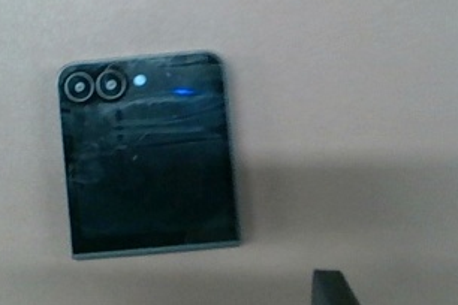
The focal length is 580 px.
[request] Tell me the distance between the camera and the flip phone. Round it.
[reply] 0.24 m
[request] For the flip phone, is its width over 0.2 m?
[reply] Nope
